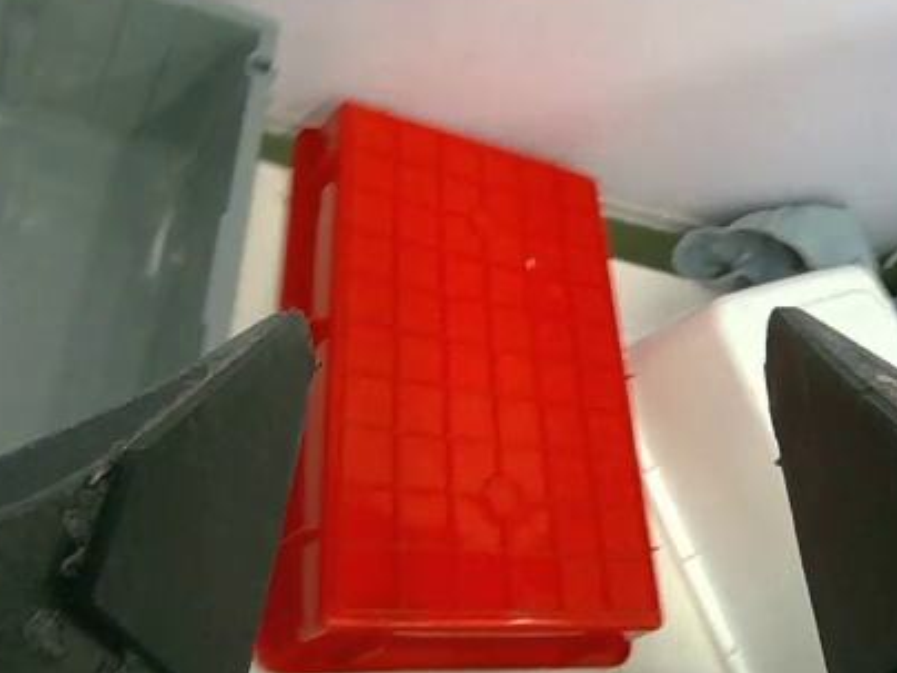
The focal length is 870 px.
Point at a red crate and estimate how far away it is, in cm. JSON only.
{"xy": [469, 527], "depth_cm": 57.6}
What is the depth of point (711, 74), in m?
0.737
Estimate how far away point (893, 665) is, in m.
0.094
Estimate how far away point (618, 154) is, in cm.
83.7
